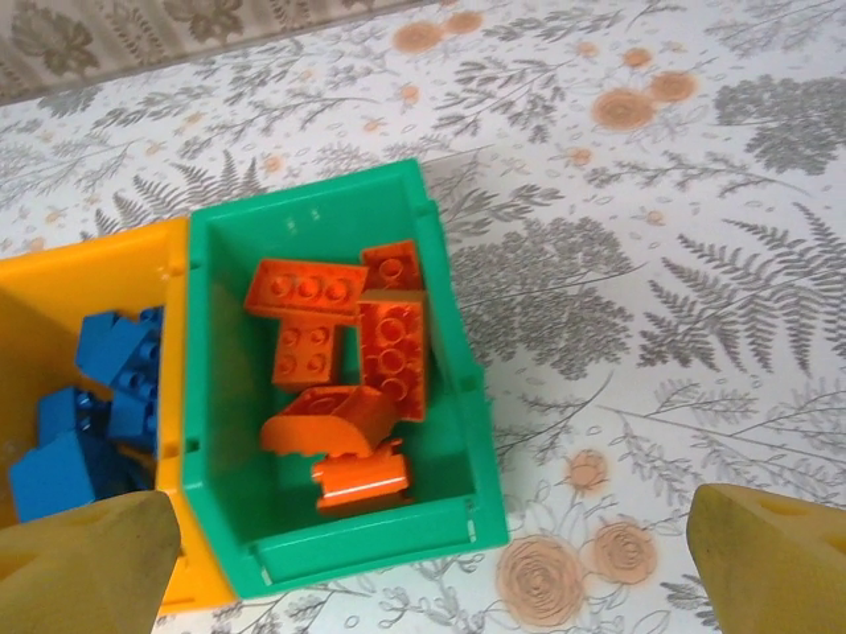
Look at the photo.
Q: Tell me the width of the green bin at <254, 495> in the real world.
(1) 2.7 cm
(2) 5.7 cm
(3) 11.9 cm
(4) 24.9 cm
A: 3
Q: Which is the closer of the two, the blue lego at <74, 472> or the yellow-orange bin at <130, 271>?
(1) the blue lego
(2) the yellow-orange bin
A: 1
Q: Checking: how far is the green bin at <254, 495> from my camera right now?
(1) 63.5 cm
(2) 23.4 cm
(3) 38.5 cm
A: 2
